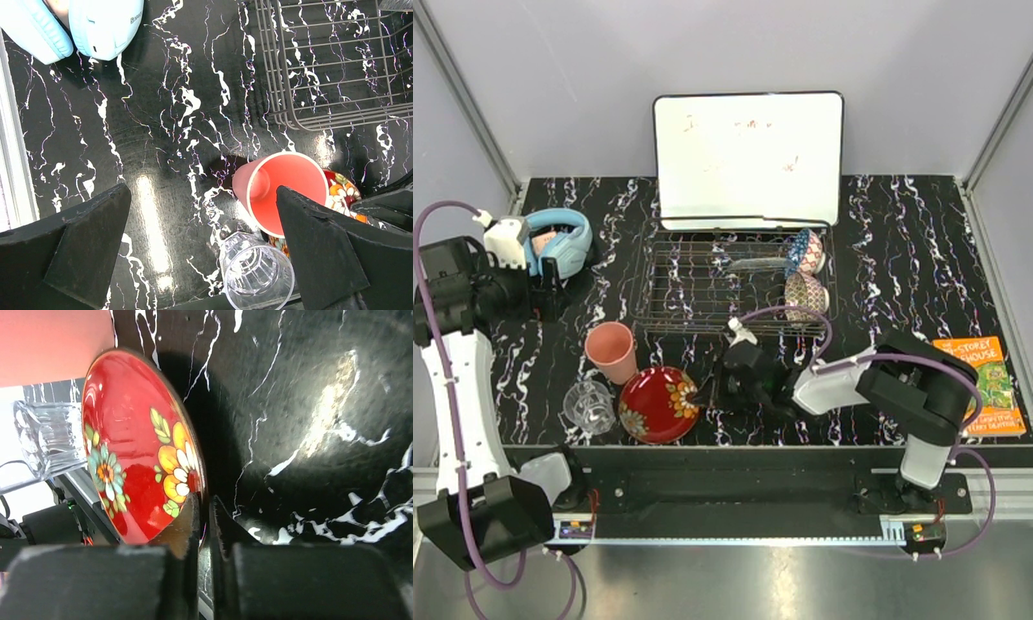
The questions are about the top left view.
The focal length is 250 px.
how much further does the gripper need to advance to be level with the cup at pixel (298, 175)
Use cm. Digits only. 9.2
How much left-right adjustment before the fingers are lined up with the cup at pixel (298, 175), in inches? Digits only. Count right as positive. 4.2
